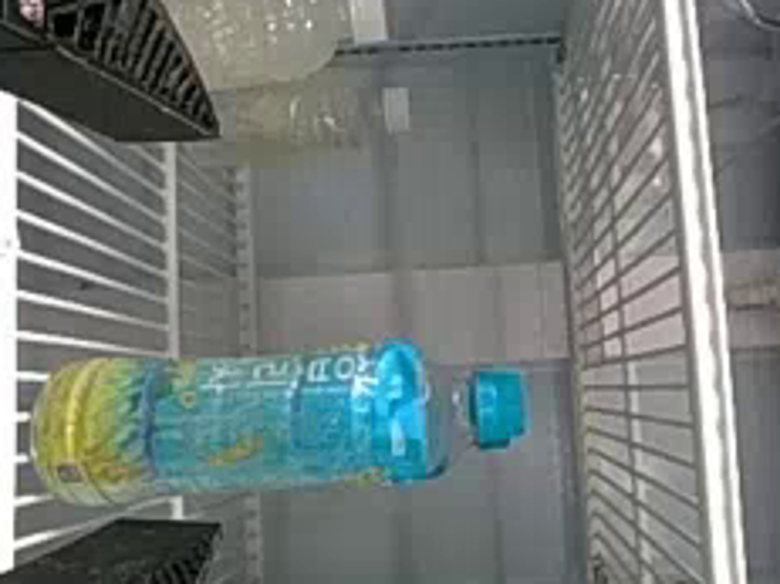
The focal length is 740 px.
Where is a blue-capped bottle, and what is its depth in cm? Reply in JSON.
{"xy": [359, 416], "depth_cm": 29.9}
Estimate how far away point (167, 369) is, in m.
0.315
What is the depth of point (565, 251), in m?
0.633
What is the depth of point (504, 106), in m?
0.655
